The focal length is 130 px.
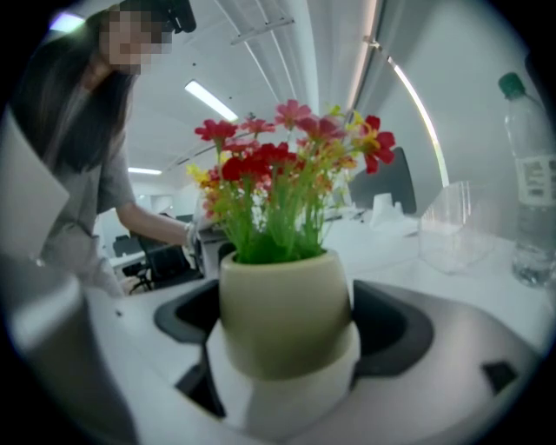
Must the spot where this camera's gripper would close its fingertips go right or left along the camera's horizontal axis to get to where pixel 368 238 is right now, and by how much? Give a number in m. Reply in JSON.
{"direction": "right", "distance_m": 0.254}

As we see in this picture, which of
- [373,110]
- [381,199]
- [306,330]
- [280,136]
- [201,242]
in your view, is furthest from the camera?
[280,136]

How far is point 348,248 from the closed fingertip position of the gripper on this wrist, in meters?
0.271

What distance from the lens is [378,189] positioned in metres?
0.554

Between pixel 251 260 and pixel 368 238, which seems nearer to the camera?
pixel 251 260

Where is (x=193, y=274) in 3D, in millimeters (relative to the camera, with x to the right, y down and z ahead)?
(-936, 591, 1192)

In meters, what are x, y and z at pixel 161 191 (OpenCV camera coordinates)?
(-4.471, -1.025, 3.848)

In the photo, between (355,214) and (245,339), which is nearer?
(245,339)

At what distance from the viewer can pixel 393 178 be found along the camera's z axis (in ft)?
1.343

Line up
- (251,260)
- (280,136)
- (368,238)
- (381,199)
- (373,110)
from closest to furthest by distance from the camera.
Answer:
(251,260)
(368,238)
(381,199)
(373,110)
(280,136)

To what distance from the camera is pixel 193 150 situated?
372.3 cm

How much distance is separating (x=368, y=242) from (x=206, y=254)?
0.354 meters

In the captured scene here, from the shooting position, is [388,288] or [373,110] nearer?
[388,288]

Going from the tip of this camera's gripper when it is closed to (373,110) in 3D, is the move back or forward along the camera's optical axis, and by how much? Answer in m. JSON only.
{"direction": "forward", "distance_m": 0.614}

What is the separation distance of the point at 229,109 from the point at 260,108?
1055 mm

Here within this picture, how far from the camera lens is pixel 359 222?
1.721 ft

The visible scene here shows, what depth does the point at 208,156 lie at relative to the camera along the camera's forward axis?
12.719 feet

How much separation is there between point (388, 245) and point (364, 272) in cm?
12.6

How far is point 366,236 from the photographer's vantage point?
1.137ft

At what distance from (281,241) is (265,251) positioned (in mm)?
12

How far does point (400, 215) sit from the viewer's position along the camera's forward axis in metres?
0.346

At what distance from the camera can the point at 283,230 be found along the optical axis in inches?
3.07

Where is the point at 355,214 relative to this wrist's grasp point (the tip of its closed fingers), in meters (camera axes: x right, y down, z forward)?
(0.458, -0.082, 0.620)

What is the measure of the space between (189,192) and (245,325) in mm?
5313

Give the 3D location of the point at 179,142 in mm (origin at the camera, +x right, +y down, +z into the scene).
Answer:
(-2895, -2175, 2881)

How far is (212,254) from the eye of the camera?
0.477 feet

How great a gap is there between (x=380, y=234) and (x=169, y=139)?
453.2cm
